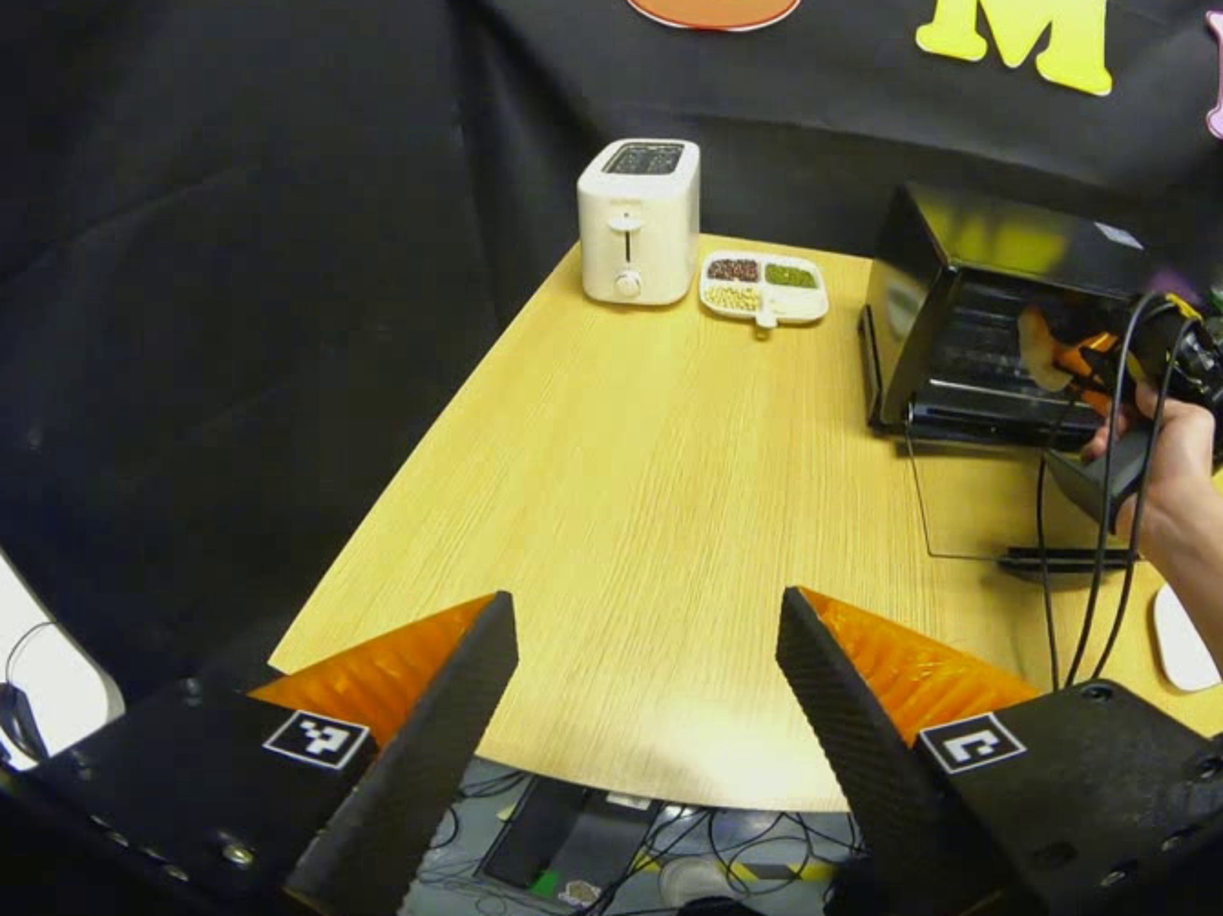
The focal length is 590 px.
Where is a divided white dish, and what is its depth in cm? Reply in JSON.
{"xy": [763, 287], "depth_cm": 67.2}
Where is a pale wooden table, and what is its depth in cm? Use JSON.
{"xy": [636, 508], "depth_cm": 42.0}
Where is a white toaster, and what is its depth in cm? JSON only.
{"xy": [636, 219], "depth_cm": 55.8}
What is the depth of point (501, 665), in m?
0.132
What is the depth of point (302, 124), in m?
0.509
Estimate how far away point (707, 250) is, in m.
0.758
